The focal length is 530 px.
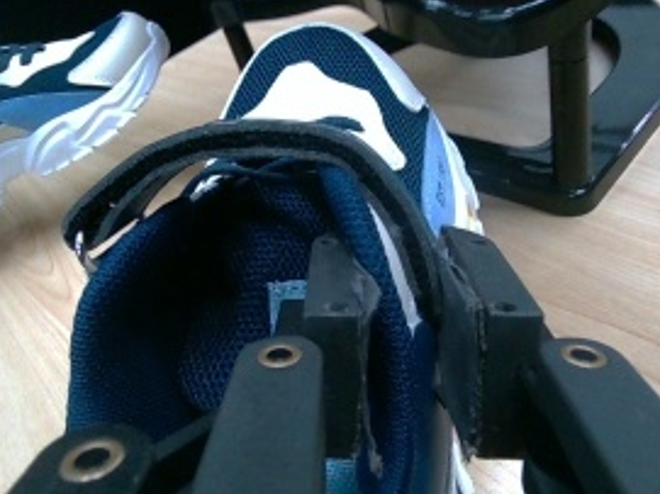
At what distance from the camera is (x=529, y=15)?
190 mm

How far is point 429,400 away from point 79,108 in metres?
0.311

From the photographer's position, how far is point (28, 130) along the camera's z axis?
330mm

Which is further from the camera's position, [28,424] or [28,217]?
[28,217]

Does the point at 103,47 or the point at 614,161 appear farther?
the point at 103,47

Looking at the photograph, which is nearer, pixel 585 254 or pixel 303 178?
pixel 303 178

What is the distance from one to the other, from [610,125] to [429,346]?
230 mm

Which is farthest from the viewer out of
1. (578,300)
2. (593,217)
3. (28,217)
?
(28,217)

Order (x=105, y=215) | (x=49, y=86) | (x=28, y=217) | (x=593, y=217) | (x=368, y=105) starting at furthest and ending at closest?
(x=28, y=217) → (x=49, y=86) → (x=593, y=217) → (x=368, y=105) → (x=105, y=215)

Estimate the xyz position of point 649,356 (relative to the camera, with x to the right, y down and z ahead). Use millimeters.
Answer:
(115, 40, 186)

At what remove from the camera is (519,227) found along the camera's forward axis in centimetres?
25.2

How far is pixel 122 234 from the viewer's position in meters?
0.113

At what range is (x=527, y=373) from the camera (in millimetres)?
73

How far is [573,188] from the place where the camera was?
0.242 meters

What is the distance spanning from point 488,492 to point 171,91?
0.481 meters

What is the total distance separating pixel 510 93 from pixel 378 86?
0.214m

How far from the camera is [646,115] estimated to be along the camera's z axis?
0.869ft

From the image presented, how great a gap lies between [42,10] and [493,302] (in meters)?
1.109

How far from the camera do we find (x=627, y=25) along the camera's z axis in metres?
0.333

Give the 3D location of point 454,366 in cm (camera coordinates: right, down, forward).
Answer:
(2.0, 1.9, 8.5)

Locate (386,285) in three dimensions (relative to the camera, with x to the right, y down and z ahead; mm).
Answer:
(10, 7, 93)

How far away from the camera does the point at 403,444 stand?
9.2 cm

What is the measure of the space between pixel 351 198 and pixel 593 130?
0.220m
